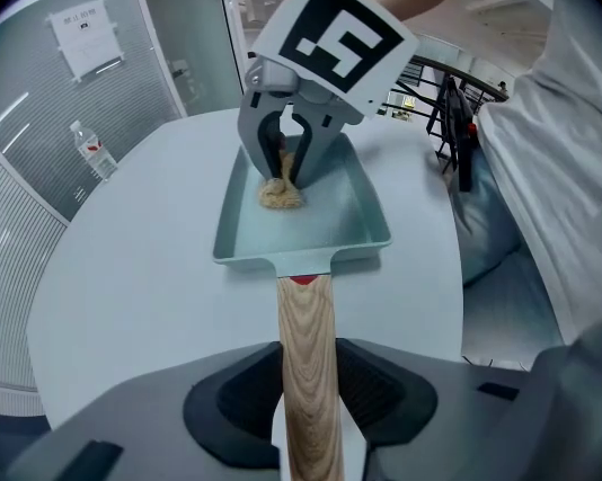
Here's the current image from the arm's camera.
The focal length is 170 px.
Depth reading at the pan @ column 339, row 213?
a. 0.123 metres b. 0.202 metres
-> b
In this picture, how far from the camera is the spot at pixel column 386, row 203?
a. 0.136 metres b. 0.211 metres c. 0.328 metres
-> b
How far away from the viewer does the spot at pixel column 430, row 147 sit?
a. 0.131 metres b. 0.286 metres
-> b
